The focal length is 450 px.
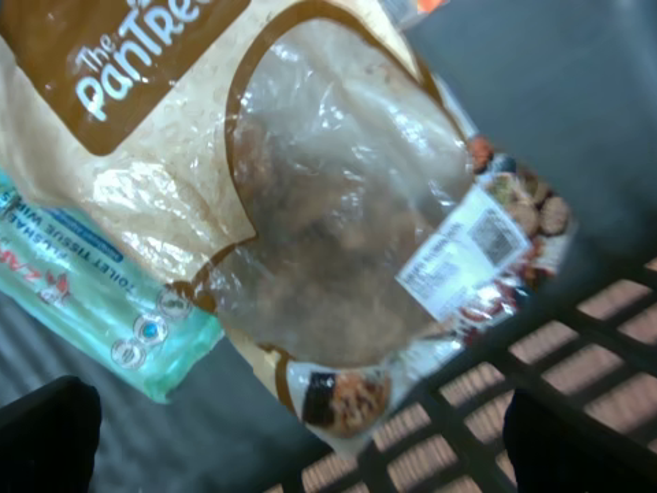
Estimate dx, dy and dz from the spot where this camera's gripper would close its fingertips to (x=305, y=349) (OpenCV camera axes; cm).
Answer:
(-0.2, 0.6, 7.8)

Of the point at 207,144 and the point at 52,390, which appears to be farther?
the point at 207,144

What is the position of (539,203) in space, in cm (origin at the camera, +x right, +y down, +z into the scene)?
(8.5, -1.7, 18.6)

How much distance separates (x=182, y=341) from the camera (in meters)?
0.181

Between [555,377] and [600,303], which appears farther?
[600,303]

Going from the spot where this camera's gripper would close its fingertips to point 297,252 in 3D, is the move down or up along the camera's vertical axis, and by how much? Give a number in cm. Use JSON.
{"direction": "up", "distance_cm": 3.2}

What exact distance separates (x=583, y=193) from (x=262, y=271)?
163mm

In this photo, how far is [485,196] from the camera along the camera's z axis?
174mm

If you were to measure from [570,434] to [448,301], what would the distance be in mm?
108

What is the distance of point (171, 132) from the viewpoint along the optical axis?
0.424ft

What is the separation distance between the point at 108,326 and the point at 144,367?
0.074 ft

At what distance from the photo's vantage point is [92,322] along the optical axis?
0.570 ft

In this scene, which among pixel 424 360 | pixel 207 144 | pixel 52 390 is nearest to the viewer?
pixel 52 390

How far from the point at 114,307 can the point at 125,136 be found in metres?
0.077

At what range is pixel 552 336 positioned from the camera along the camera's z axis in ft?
0.649

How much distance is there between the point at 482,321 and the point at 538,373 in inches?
1.15

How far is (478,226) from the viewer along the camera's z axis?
6.88 inches

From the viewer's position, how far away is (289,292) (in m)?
0.160

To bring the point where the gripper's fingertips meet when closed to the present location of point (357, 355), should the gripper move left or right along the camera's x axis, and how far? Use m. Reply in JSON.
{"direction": "right", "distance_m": 0.019}

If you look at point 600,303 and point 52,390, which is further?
point 600,303

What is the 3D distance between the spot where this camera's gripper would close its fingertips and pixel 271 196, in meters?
0.073

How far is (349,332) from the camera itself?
17.5 cm

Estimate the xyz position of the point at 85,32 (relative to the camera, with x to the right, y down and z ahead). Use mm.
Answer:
(-70, -61, 122)

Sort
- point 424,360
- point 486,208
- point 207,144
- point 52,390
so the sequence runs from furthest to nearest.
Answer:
point 424,360 > point 486,208 > point 207,144 > point 52,390

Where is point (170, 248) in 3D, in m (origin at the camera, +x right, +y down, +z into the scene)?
(-0.049, 0.001, 0.136)

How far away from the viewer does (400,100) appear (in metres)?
0.157
